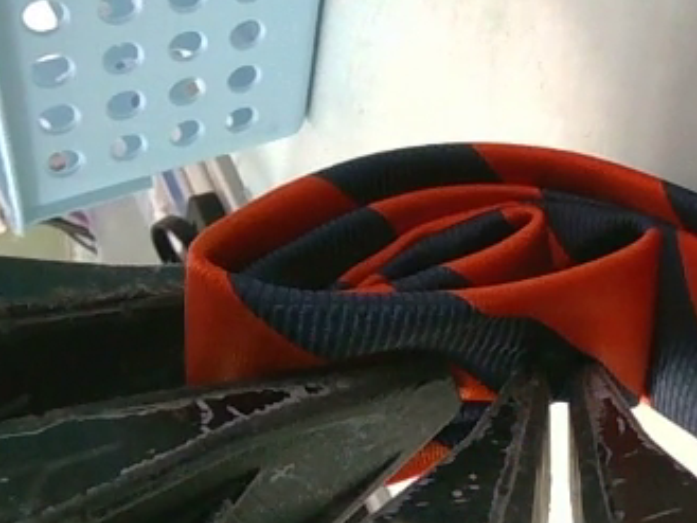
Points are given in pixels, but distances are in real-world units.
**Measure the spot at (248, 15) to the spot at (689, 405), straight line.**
Roughly 154mm in a straight line.

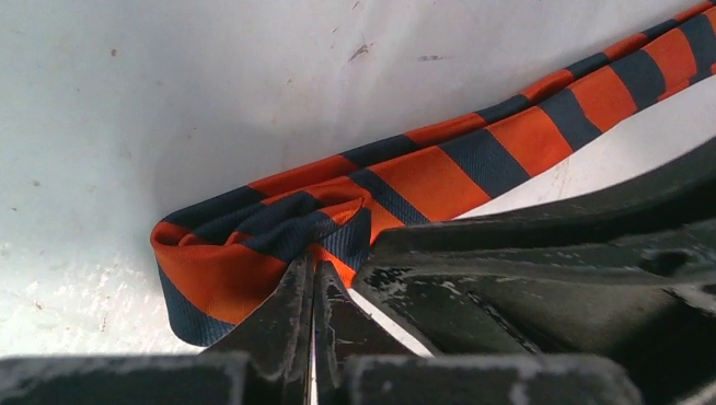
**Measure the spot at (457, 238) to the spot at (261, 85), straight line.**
Roughly 75mm in a straight line.

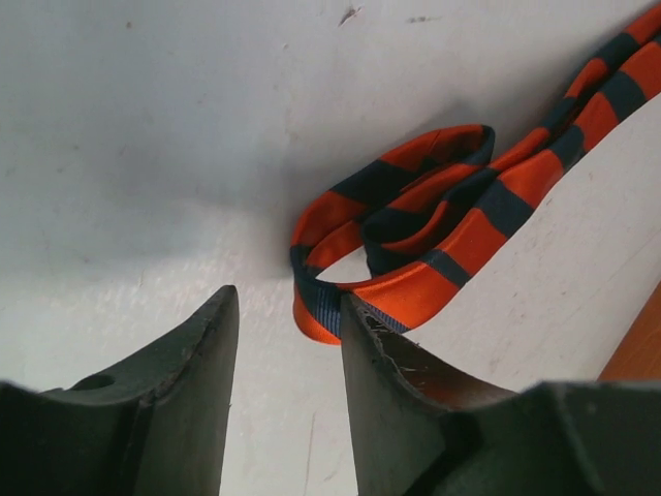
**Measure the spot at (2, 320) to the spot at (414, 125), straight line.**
Roughly 168mm in a straight line.

